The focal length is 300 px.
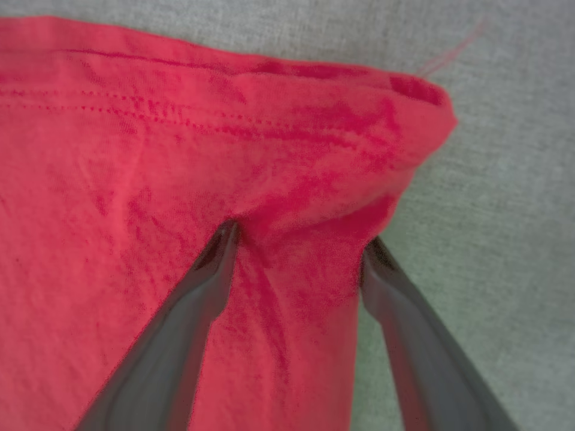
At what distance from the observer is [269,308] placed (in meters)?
0.103

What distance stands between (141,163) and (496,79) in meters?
0.120

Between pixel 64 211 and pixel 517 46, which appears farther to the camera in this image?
pixel 64 211

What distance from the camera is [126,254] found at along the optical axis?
10.5 cm

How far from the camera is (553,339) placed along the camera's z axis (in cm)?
9.7

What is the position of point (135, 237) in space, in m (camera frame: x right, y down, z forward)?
(-0.055, 0.008, 0.105)

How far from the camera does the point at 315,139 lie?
0.094 m

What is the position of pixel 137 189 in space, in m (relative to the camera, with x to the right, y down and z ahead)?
(-0.054, -0.010, 0.105)

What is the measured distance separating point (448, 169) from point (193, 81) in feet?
0.287

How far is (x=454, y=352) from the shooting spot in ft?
0.204

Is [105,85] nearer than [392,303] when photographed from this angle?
No

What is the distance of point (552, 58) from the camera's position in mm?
81

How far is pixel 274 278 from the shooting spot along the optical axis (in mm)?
103

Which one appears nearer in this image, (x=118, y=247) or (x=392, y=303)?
(x=392, y=303)

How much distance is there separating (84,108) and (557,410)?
210 millimetres

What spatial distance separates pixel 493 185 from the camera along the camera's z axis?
3.65 inches

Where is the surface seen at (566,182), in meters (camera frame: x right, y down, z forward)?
(0.087, -0.010, 0.087)

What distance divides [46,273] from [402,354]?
0.410ft

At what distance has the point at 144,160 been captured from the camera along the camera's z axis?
10.5 cm

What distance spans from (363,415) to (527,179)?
103 mm
